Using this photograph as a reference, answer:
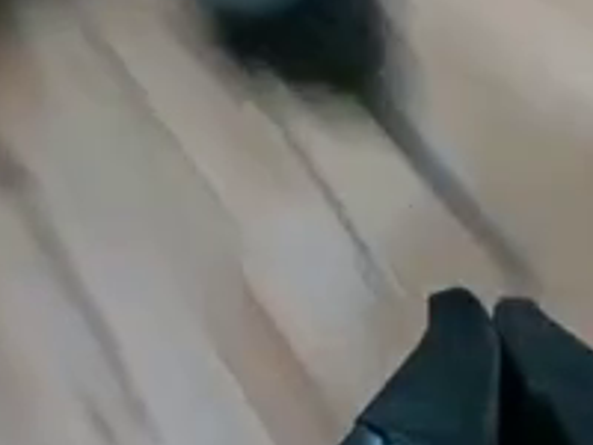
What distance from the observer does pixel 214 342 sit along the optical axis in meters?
0.475

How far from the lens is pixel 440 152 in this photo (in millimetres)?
453

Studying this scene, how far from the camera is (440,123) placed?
462 millimetres

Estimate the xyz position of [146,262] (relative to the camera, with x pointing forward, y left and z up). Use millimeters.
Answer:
(529, 78, -21)

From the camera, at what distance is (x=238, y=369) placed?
0.458 m

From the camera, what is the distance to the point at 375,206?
46.1 cm

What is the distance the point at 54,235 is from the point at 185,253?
108mm

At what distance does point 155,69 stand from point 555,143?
287mm

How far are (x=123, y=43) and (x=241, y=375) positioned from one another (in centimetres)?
28.4

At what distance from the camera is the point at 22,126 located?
665 millimetres

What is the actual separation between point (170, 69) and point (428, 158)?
0.213m

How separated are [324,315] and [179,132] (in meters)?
0.177

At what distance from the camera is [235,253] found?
49.6 centimetres

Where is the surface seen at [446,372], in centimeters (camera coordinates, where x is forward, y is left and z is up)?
(8.4, -1.3, -1.3)

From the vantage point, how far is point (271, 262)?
1.574 ft

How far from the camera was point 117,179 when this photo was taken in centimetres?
57.9

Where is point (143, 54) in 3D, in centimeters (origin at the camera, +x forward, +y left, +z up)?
(62.8, 9.6, 10.8)

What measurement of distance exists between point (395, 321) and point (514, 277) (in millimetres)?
57
